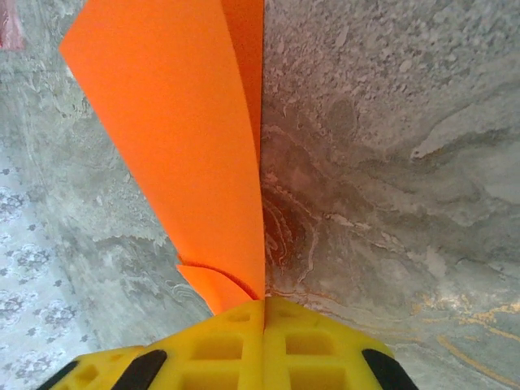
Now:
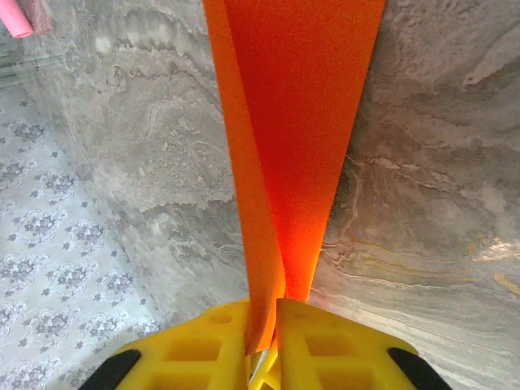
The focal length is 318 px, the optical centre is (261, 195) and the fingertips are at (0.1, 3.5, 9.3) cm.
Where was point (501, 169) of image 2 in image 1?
[442, 236]
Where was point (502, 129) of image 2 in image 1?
[443, 201]
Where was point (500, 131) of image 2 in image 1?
[441, 202]
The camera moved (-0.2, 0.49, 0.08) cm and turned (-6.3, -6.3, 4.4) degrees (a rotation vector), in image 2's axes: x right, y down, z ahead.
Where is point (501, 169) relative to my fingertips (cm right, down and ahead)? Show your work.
Same point in image 1: (442, 236)
Lens distortion: small, but there's too little parallax to triangulate reliably
Depth by eye ≈ 8.4 cm
Right of the camera = (x - centre x) · depth / focal length = (501 - 261) · 8.4 / 318 = 6.3 cm
Down from the camera = (y - centre y) · depth / focal length = (169 - 195) · 8.4 / 318 = -0.7 cm
From the fingertips = (right, down, depth) - fingertips = (6.3, -0.7, 8.4) - (0.1, 3.5, 9.3) = (6.2, -4.2, -0.9) cm
Would the fingertips close on that exact spot? no
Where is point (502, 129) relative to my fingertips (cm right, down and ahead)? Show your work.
Same point in image 1: (443, 201)
Lens distortion: small
With the camera's turn undone = (443, 201) rotated by (6.3, 6.3, -4.4) degrees = (493, 149)
Disparity in y = 149 - 129 = 20 px
Pixels from centre = 149 - 195 = -46 px
Depth = (focal length · move down - pixels from centre · move ahead) / disparity = (318 · 0.49 - (-46) · 0.08) / 20 = (155.82 - (-3.68)) / 20 = 159.5 / 20 = 8.0 cm
Right of the camera = (x - centre x) · depth / focal length = (502 - 261) · 8.0 / 318 = 6.1 cm
Down from the camera = (y - centre y) · depth / focal length = (129 - 195) · 8.0 / 318 = -1.7 cm
From the fingertips = (right, down, depth) - fingertips = (6.1, -1.7, 8.0) - (0.1, 3.5, 9.3) = (6.0, -5.2, -1.3) cm
Would the fingertips close on that exact spot? no
